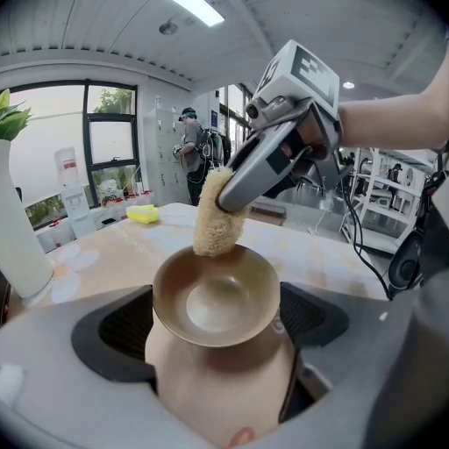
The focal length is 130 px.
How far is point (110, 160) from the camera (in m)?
1.840
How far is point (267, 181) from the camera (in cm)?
11.1
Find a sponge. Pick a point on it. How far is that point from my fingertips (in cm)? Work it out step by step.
Where the fingertips would meet: at (226, 282), depth ≈ 11.0 cm
Sponge: at (218, 215), depth ≈ 13.2 cm
Forward = object depth - fingertip depth = 13.2 - 11.0 = 2.2 cm
Right of the fingertips ≈ -0.6 cm
Down from the fingertips ≈ -6.0 cm
Straight-line distance = √(forward² + right² + down²) = √(2.2² + (-0.6)² + (-6.0)²) = 6.4 cm
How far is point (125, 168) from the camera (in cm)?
210.1
